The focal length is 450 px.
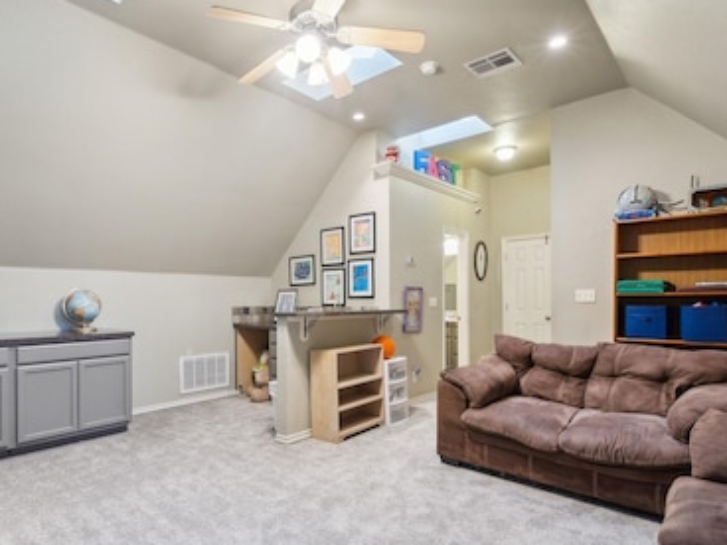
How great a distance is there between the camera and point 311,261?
576 centimetres

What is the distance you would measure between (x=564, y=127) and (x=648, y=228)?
125 centimetres

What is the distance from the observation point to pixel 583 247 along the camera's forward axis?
4506 mm

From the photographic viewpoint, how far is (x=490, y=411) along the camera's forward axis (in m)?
3.07

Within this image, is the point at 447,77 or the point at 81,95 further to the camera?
the point at 447,77

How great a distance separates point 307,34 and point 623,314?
10.8 ft

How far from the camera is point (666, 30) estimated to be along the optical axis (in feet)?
9.22

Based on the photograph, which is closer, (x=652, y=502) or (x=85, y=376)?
(x=652, y=502)

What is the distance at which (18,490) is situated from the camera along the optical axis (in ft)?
8.23

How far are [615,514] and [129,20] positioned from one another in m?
4.31

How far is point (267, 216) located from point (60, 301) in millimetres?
2377

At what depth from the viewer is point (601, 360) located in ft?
11.3

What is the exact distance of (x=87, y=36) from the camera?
3035mm

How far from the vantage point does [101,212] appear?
3.98m

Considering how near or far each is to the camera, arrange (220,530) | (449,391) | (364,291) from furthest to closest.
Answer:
(364,291)
(449,391)
(220,530)

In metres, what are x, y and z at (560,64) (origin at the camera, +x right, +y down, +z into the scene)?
(1.51, -1.62, 3.92)

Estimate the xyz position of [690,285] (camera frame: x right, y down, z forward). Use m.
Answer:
(2.58, 0.13, 3.96)

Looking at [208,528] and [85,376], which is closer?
[208,528]

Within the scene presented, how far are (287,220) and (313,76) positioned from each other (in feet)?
8.74

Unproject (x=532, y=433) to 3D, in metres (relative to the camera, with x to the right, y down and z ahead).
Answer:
(1.00, 1.00, 2.82)

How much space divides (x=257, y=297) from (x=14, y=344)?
3.14m

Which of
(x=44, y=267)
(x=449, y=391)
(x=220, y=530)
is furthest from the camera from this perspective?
(x=44, y=267)

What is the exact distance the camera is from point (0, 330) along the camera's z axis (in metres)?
3.66
